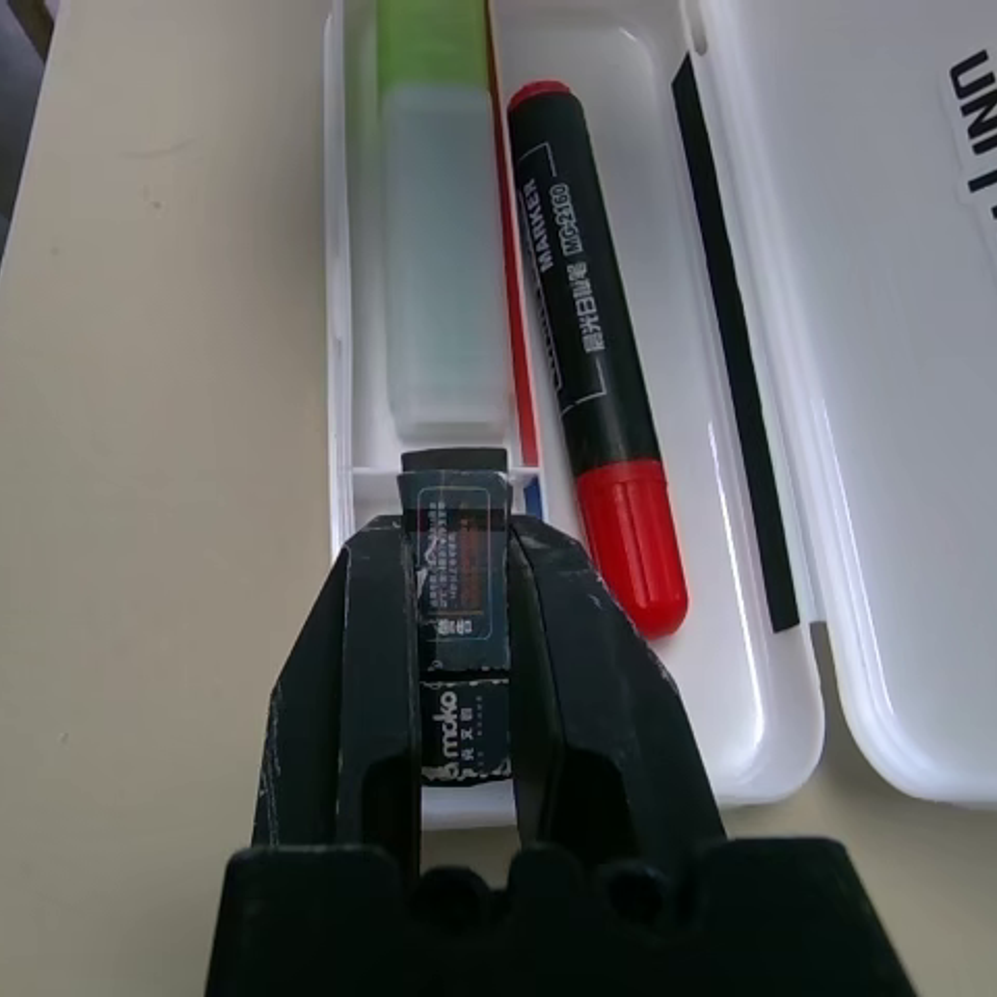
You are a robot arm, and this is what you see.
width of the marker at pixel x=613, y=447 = 1.7 centimeters
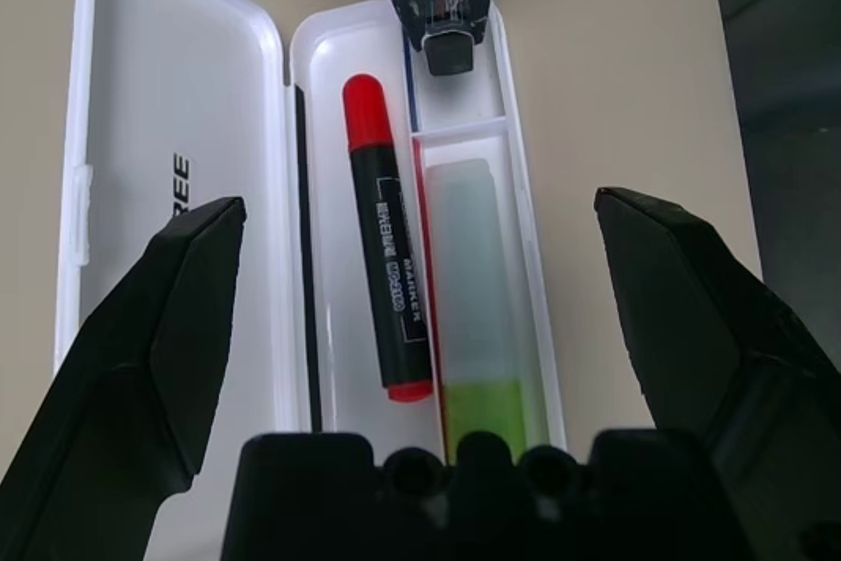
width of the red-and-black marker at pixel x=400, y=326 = 1.7 centimeters
